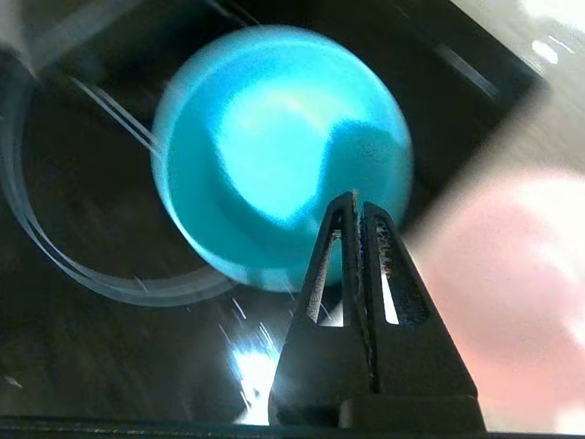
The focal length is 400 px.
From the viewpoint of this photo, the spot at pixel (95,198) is 25 centimeters away.
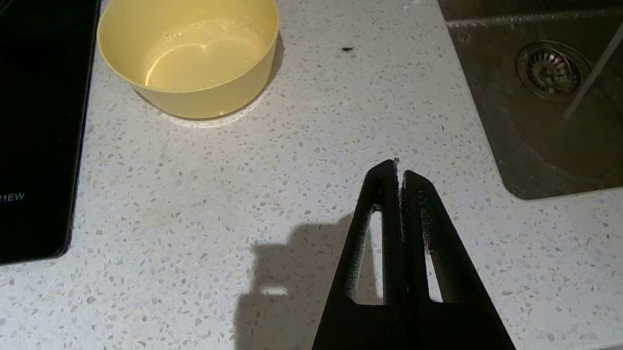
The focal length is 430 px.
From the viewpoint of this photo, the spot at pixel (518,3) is 67 centimeters away.
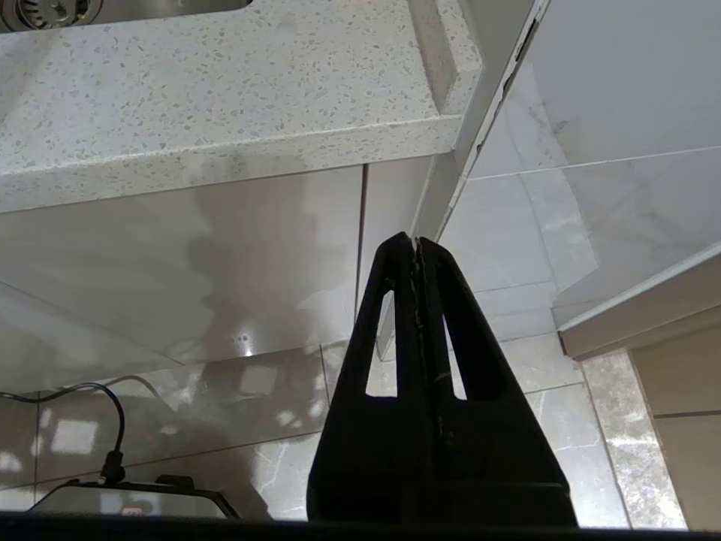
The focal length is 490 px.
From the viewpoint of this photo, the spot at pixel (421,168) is 35 centimeters away.
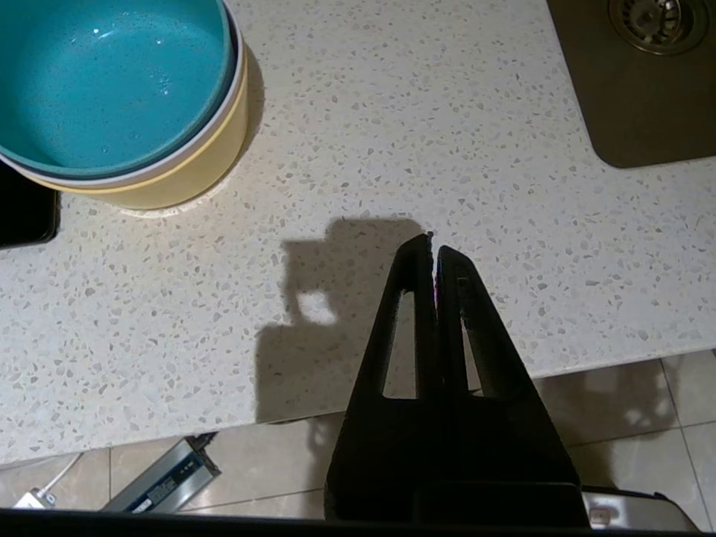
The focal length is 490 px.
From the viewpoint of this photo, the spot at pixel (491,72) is 28 centimeters away.
